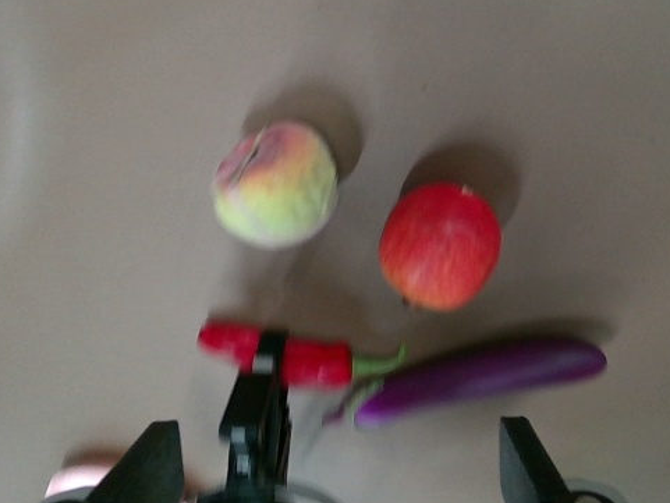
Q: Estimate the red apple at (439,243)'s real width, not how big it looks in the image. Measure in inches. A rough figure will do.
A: 3
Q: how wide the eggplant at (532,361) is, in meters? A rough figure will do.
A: 0.04
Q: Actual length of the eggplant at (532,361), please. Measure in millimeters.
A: 222
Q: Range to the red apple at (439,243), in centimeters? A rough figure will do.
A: 31
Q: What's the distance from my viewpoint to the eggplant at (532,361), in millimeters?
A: 394
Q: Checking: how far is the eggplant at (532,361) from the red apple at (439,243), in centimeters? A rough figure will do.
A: 14
